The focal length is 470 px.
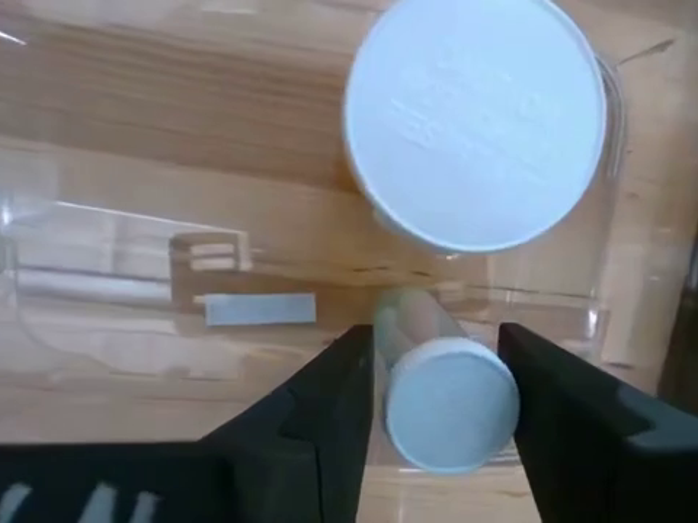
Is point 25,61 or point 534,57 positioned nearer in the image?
point 534,57

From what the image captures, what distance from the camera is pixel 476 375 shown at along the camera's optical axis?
8.4 centimetres

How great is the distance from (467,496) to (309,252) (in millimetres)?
101

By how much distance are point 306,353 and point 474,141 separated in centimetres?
9.6

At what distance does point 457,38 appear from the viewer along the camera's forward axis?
73 mm

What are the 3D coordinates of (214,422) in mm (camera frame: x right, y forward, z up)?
(-42, 153, -51)

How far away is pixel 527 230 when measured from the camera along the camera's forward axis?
0.252 feet

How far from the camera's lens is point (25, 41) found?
0.439 ft

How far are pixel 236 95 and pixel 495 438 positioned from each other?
0.113m

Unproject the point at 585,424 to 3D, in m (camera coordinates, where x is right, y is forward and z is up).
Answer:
(0.033, 0.063, -0.023)

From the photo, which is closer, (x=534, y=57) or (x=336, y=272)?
(x=534, y=57)

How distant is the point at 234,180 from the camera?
0.142m

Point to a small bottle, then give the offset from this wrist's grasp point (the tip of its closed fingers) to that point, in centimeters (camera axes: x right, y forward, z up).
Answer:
[444,395], offset (-0.5, -2.4, -0.6)

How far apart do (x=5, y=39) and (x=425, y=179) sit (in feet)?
0.415

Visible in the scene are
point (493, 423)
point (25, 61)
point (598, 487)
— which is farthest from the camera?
point (25, 61)

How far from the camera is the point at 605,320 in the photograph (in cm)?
15.3

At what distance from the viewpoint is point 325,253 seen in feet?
0.480

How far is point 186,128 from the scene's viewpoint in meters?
0.139
